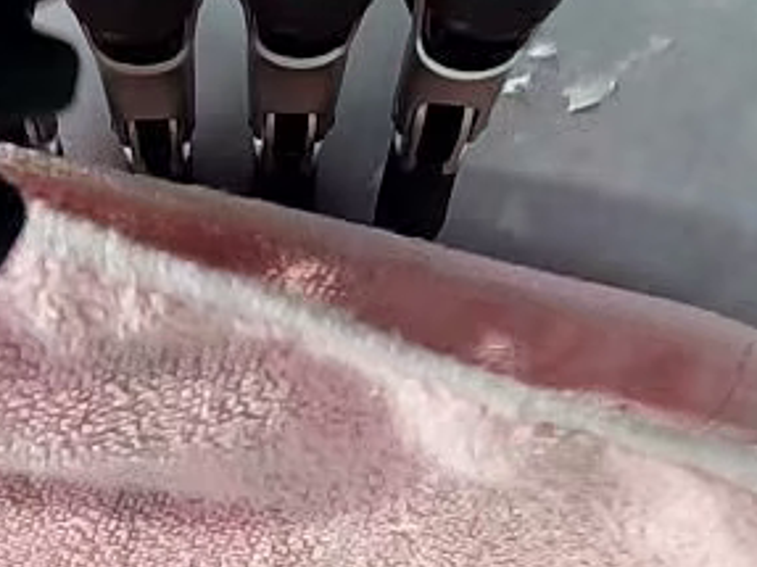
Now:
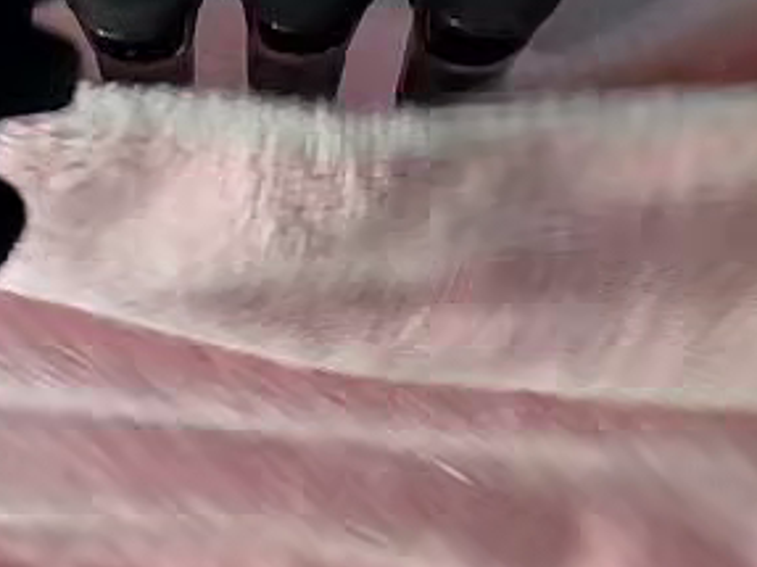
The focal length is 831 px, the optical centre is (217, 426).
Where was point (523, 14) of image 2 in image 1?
on the gripper
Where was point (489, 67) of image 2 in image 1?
on the gripper
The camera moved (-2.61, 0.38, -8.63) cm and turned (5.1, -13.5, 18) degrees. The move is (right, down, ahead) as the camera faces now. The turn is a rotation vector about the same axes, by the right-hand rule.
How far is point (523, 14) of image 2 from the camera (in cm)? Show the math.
In image 1: it moves with the camera, so can't triangulate
Depth by eye ≈ 10.8 cm
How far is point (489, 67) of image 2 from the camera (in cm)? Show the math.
In image 1: it moves with the camera, so can't triangulate
Depth by eye ≈ 10.7 cm
